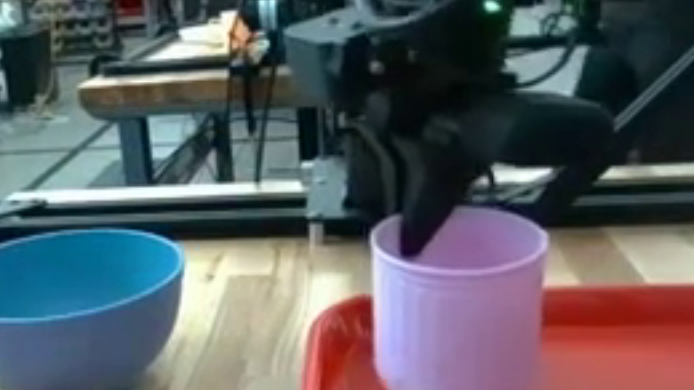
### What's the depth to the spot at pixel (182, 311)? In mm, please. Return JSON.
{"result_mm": 622}

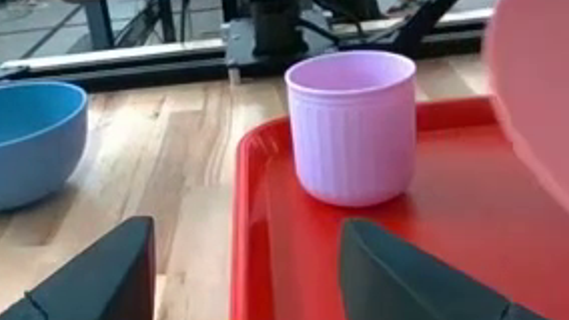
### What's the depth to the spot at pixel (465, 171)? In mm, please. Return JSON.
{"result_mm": 502}

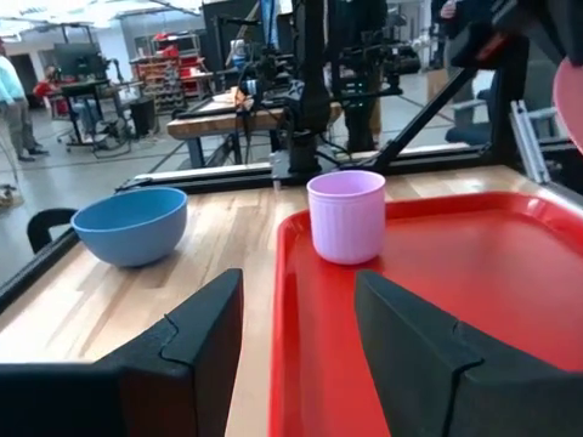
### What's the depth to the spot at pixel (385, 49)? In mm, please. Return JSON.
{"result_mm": 1707}

